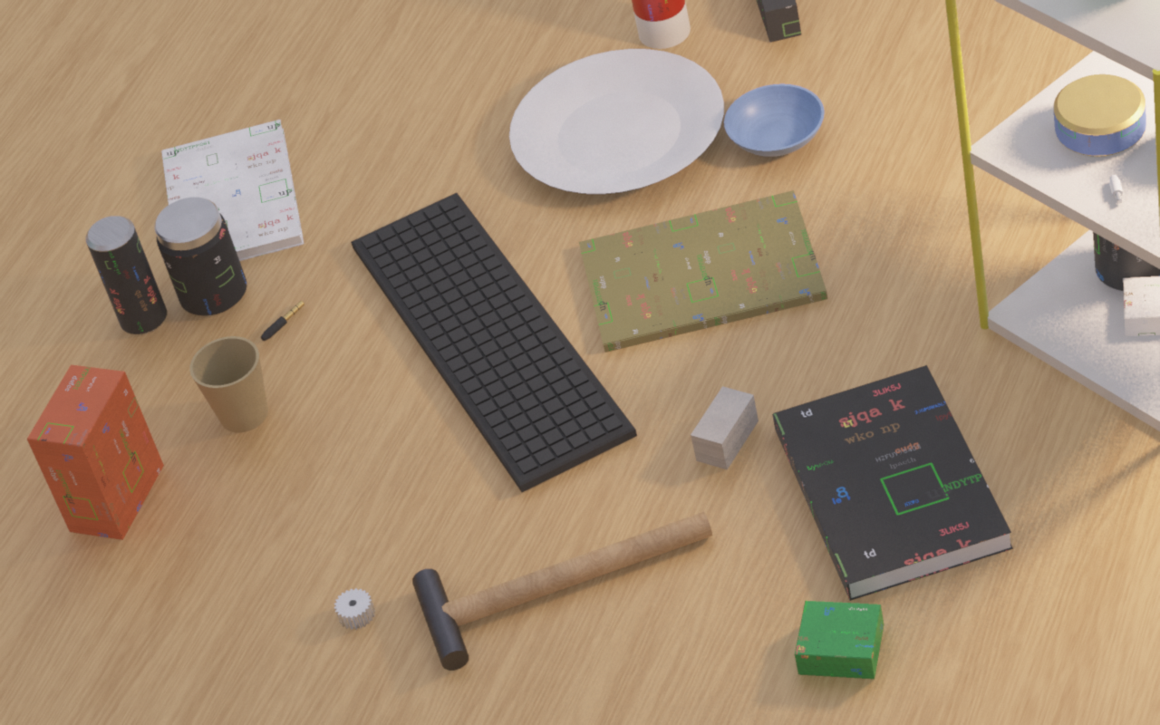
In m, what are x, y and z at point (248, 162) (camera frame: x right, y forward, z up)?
(-0.374, 3.226, 0.226)

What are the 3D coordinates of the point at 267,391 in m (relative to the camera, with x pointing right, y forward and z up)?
(-0.326, 2.983, -0.030)

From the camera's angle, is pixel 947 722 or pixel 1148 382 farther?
pixel 1148 382

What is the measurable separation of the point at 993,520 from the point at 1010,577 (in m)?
0.057

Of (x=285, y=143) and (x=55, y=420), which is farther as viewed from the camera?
(x=285, y=143)

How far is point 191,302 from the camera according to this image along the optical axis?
3.062 meters

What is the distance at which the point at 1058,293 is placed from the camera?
9.382ft

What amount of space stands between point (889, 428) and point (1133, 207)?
1.078 ft

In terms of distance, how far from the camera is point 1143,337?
279.7cm

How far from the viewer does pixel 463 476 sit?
2848 millimetres

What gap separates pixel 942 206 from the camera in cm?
299.9

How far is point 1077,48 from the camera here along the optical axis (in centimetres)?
313.6

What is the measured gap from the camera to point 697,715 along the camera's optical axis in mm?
2589

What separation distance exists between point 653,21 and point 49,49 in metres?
0.764

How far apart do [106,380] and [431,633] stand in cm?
43.0

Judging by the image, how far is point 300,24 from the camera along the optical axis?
3.413 meters

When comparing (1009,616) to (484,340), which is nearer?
(1009,616)
